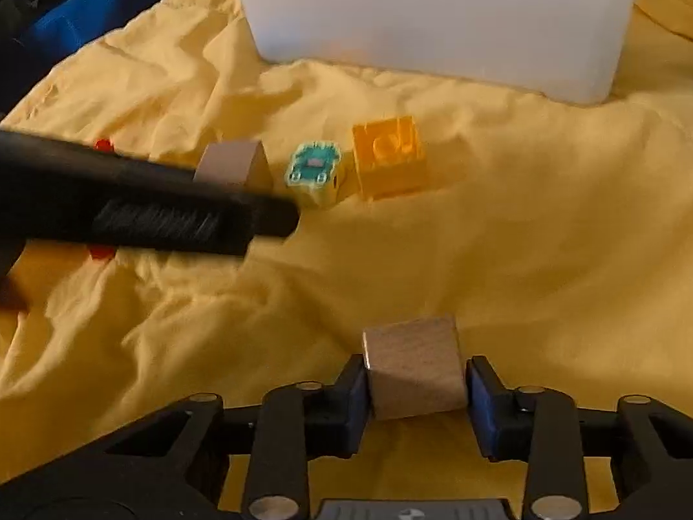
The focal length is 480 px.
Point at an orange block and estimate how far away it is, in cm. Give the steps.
Pixel: (390, 151)
Endpoints: (356, 163), (424, 151)
Apparent span = √((424 - 356)² + (163 - 151)²) = 69 px
True span ≈ 3.1 cm
Depth = focal length × true span / apparent span = 480 × 3.1 / 69 = 21.6 cm
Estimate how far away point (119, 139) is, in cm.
26.0
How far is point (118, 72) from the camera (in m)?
0.310
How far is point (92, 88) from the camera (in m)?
0.307
